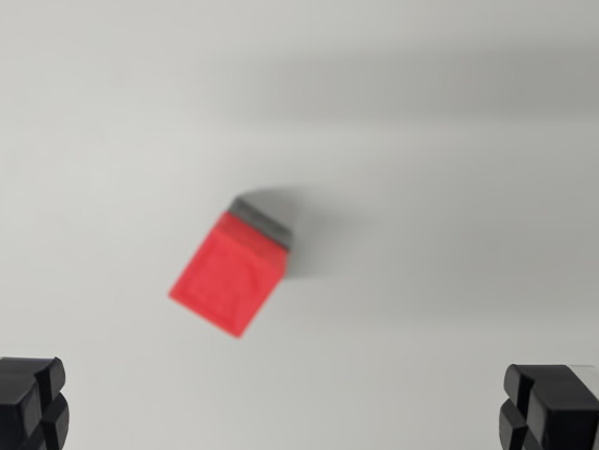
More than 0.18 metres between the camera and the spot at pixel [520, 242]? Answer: yep
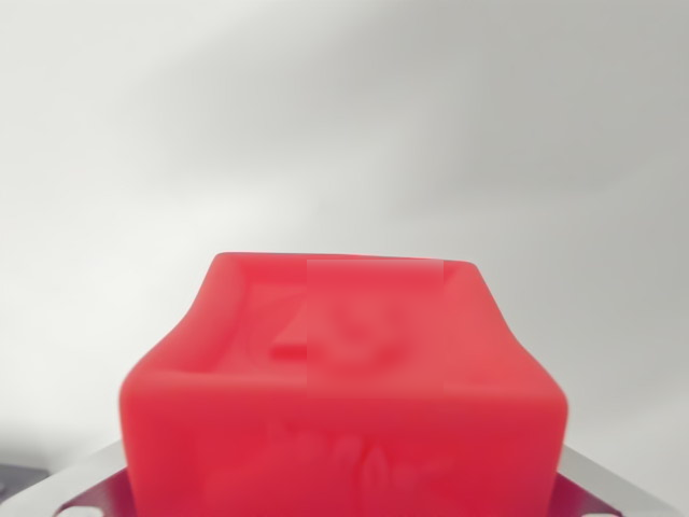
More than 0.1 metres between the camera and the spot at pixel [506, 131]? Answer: yep
